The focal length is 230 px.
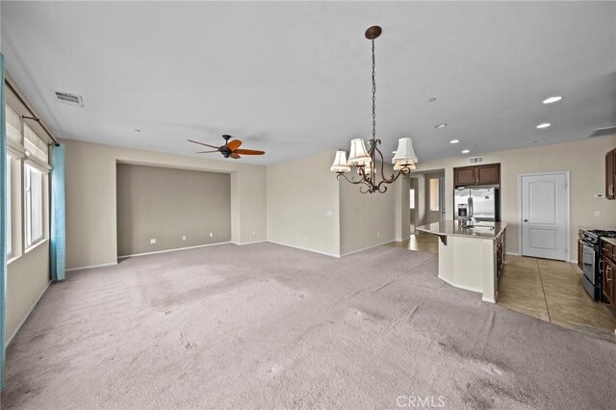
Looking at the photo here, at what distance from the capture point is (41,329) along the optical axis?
7.93ft

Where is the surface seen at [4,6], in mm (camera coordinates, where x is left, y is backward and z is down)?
(1920, -1444, -1257)

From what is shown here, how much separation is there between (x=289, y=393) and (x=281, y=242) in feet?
18.1

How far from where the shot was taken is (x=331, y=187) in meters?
5.57

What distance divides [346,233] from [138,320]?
424cm

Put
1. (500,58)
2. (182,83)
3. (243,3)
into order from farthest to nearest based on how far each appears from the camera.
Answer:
(182,83), (500,58), (243,3)

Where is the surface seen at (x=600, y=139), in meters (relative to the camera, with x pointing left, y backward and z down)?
(-5.81, -4.54, -1.31)

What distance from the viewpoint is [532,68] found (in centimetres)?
216

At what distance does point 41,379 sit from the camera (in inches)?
69.1

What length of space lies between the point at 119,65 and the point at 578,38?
3.84 metres

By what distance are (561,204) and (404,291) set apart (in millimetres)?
4513

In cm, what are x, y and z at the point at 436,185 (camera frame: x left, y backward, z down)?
(-544, -967, -84)

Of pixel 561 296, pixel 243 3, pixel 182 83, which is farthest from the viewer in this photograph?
pixel 561 296

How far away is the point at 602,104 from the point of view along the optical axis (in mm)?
2949

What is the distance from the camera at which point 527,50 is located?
1903mm

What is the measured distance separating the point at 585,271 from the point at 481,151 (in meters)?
3.19

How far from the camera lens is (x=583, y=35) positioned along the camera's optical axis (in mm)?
1737

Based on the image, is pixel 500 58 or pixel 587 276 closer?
pixel 500 58

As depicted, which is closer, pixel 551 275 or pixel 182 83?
pixel 182 83

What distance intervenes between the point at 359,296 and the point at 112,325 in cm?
295

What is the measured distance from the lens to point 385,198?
23.6ft

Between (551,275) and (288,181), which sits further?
(288,181)

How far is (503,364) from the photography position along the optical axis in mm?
1884
